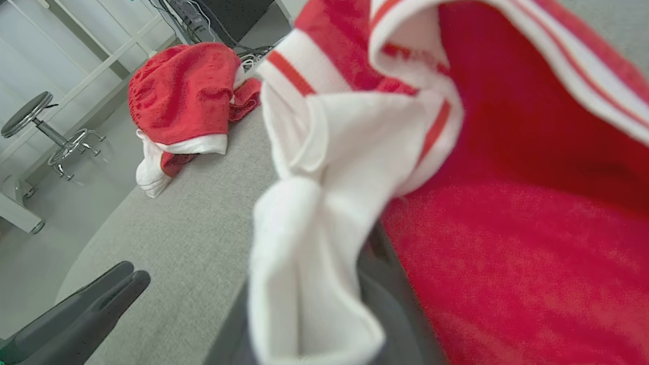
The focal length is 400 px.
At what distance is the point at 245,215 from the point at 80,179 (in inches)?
100.29

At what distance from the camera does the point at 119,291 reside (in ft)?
0.694

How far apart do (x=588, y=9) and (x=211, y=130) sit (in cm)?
31.4

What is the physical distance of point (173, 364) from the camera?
235mm

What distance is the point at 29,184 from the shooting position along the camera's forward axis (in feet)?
9.771

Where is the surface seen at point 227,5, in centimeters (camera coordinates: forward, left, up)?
(207.0, 51.6, 94.0)

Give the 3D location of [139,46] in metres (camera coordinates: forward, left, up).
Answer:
(3.121, 1.479, 1.085)

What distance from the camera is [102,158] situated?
2422 mm

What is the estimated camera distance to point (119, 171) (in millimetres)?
2057

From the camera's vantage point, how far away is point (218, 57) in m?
0.421

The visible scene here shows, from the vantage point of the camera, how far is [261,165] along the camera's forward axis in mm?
327

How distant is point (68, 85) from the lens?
3012 millimetres

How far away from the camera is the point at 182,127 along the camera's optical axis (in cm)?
36.7

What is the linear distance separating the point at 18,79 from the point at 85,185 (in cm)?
128.3

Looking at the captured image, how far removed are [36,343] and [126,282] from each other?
4.9 centimetres

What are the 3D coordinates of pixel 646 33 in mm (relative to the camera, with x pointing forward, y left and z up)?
(210, -180, 84)

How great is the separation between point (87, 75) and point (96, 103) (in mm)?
220

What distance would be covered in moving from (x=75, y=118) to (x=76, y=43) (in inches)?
22.48
